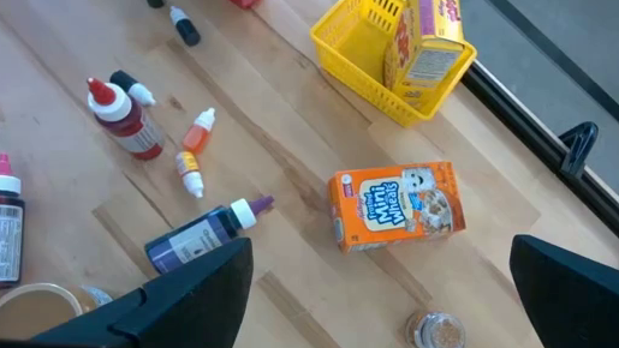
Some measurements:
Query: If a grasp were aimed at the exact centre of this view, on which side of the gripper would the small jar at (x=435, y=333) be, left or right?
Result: Right
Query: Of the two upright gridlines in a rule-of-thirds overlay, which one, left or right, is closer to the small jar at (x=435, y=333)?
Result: Right
